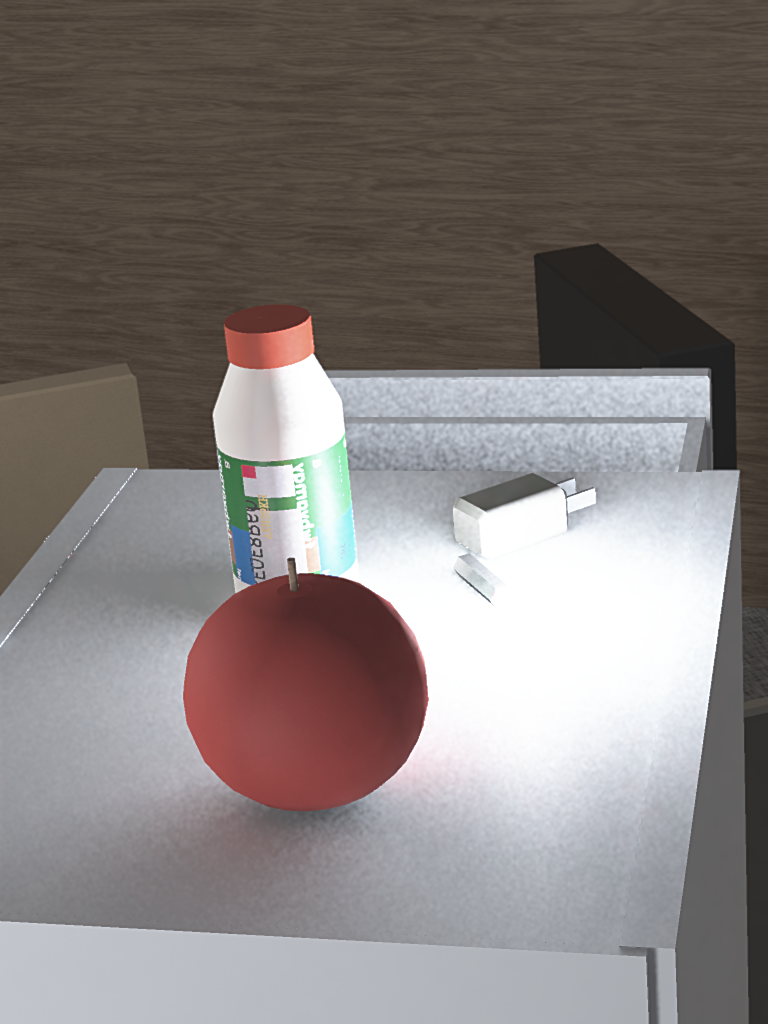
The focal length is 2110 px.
**Which of these is closer to the viewer: the plug at pixel column 516, row 514 or point column 350, row 363? Format: JSON**
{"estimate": "plug at pixel column 516, row 514"}

**How far apart are the plug at pixel column 516, row 514 and the bottle at pixel column 282, row 451 in real space, point to point? In inches, please. Format: JSON**
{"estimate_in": 4.2}

**Can you tell if point column 190, row 82 is more than 200 inches away from the camera? Format: JSON**
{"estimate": false}

